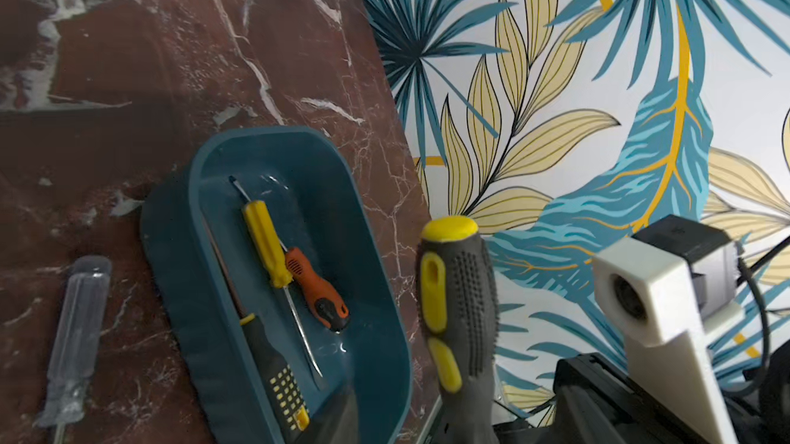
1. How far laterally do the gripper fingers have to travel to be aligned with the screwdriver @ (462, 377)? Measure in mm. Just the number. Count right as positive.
2
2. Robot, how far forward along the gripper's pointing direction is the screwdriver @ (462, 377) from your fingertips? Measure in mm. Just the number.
21
